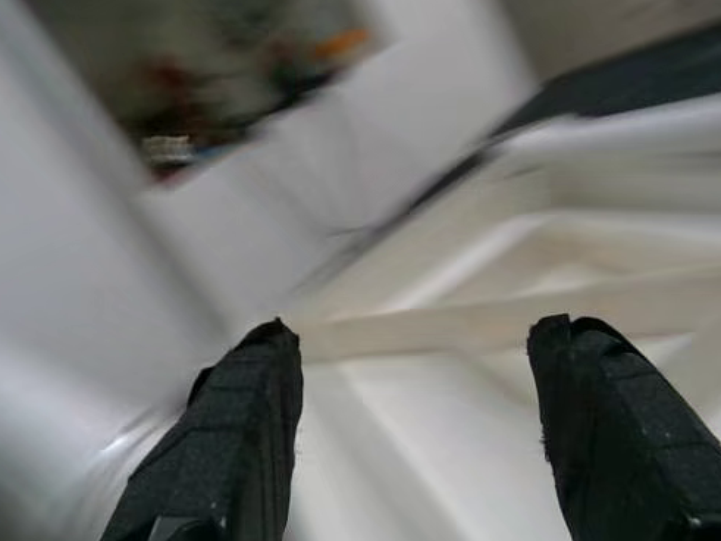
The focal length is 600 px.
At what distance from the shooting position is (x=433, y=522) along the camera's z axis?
0.728ft

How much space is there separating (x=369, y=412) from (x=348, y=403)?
0.022 meters

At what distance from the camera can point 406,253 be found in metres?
0.489

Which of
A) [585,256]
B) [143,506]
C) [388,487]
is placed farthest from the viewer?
[585,256]

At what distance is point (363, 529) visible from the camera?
0.765 feet

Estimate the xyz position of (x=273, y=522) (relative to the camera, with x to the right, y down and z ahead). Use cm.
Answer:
(-1.1, 3.2, 7.5)

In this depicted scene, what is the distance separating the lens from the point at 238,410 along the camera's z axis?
7.2 cm

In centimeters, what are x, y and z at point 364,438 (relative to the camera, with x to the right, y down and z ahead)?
(0.2, 8.5, 29.7)

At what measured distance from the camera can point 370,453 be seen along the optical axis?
11.12 inches

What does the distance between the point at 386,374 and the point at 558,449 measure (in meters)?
0.289

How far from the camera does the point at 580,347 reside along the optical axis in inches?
3.33

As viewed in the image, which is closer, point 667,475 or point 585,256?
point 667,475

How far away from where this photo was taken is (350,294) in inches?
18.64

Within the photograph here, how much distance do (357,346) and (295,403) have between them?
1.032 feet

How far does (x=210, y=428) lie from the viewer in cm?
6.9

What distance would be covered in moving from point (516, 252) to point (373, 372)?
12.1 cm

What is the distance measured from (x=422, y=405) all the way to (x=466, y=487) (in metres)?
0.087

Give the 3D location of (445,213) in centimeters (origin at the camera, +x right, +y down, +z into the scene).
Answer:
(7.3, -4.8, 52.0)

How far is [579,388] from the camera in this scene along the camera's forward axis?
80mm

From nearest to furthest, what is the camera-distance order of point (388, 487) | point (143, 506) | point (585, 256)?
point (143, 506), point (388, 487), point (585, 256)

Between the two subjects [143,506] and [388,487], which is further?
[388,487]

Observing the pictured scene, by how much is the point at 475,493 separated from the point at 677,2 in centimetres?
99.0
